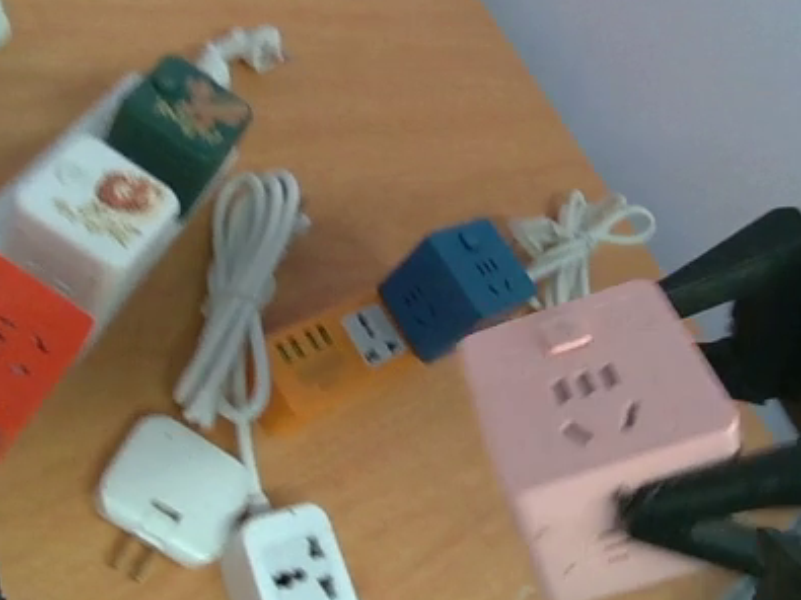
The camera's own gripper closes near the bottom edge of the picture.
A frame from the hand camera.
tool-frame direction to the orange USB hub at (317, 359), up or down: Down
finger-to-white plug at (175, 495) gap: 29.7 centimetres
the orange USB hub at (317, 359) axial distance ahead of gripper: 30.7 centimetres
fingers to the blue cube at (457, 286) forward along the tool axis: 33.0 centimetres
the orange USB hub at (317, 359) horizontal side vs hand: Left
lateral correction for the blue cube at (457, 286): Right: 4.8 centimetres
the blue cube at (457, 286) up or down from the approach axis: Down
